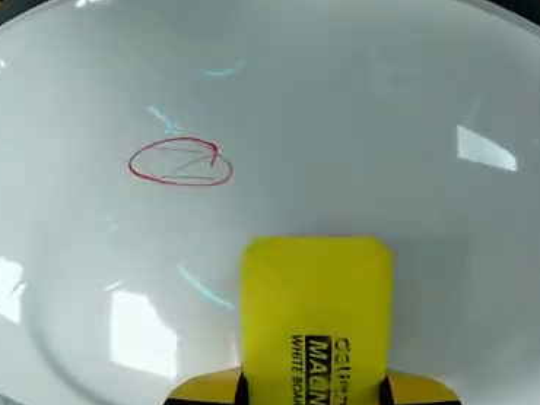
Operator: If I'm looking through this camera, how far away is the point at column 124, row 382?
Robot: About 11.8 centimetres.
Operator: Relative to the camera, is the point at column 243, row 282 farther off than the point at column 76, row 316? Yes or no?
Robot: No.
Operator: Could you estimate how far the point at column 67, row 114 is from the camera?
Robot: About 15.2 centimetres.
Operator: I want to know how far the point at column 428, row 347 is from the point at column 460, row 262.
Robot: About 4.0 centimetres.
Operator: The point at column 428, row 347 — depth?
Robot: About 10.7 centimetres.
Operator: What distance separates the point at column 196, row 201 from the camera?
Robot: About 13.0 centimetres.
